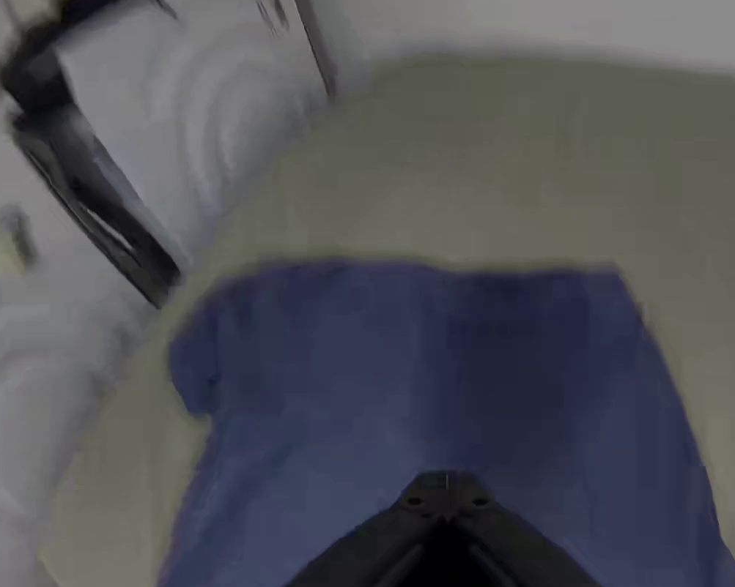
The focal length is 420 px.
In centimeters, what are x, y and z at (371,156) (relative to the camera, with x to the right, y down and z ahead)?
(0.2, -18.7, 55.2)

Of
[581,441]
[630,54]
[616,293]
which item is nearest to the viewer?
[581,441]

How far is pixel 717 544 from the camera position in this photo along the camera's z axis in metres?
0.17

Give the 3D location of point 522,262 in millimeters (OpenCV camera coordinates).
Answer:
(142, -30, 364)

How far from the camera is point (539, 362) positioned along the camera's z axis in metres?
0.30

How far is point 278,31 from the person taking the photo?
730 mm

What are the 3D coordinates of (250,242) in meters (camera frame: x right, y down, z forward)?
(-0.148, -0.063, 0.510)

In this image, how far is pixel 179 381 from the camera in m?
0.40

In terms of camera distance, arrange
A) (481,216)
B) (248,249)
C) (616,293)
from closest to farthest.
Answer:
1. (616,293)
2. (481,216)
3. (248,249)

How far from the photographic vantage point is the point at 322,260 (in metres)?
0.44

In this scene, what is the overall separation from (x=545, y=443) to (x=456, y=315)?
0.436 feet

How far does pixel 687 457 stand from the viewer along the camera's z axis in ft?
0.71

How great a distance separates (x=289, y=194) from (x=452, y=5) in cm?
60.5

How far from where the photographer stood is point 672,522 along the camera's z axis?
195 millimetres

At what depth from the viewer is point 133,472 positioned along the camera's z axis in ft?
1.20

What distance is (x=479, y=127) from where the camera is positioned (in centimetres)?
53.2

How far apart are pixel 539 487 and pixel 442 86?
2.089ft

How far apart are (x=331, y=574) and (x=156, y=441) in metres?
0.39

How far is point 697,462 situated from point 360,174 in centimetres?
48.6

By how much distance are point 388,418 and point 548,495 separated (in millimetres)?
131

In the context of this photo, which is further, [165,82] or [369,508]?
[165,82]

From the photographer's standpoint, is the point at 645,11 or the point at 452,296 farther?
the point at 645,11

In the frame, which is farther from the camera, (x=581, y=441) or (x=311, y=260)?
(x=311, y=260)
